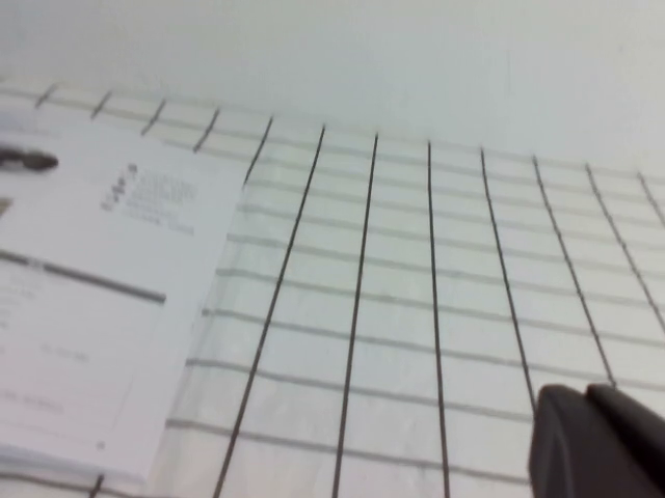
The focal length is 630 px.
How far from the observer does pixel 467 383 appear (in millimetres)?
341

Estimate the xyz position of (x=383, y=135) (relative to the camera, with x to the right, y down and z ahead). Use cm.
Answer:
(4.8, -11.5, 57.0)

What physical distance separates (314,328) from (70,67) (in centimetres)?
35.2

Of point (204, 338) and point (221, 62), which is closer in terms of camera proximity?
point (204, 338)

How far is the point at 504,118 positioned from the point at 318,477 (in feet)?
1.282

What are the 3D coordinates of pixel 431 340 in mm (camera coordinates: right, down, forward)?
(58, 45, 363)

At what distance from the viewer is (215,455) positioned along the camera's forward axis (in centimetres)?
28.1

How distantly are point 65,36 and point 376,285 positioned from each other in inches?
13.70

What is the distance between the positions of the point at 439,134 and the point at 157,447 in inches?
15.55

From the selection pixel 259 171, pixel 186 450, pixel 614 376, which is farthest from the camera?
pixel 259 171

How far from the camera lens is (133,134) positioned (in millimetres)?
482

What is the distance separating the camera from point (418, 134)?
57.3cm

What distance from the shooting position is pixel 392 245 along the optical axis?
0.434 metres

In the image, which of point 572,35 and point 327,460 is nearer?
point 327,460

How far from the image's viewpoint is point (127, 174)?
43.2cm

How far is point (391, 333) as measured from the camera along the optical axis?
363 millimetres

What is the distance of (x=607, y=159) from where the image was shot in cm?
58.1

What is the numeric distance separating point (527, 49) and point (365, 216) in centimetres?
20.5

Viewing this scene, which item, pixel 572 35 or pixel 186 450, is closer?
pixel 186 450

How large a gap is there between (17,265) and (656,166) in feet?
1.757

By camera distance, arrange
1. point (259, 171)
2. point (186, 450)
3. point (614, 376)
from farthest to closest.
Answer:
point (259, 171)
point (614, 376)
point (186, 450)

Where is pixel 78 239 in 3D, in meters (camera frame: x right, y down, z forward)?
(-0.144, -0.014, 0.362)

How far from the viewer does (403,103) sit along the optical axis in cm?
55.4
